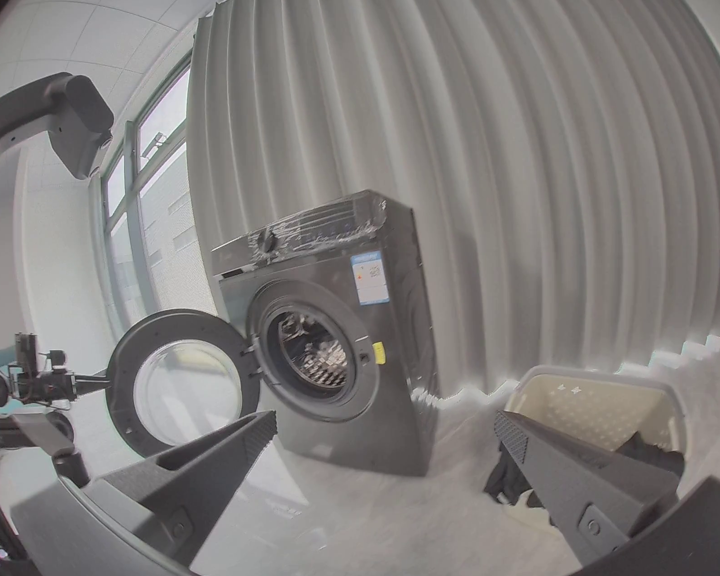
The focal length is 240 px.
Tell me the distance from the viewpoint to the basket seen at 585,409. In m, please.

0.391

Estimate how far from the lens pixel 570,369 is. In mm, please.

424

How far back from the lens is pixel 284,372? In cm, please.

74.0

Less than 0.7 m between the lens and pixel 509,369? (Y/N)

N

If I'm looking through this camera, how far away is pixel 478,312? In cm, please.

83.4

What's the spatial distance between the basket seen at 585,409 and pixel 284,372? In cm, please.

88.9

